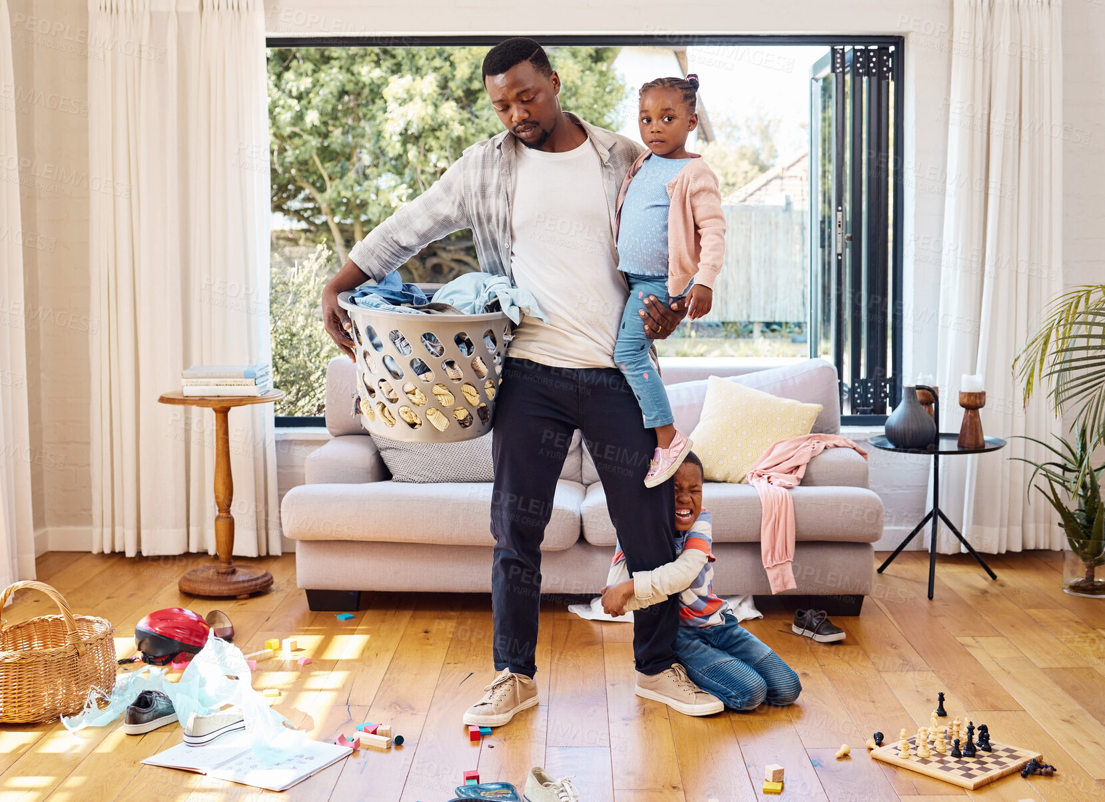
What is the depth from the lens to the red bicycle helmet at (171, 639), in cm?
304.5
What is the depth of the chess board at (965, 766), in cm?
229.5
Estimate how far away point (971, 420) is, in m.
3.811
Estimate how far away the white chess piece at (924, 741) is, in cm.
236.9
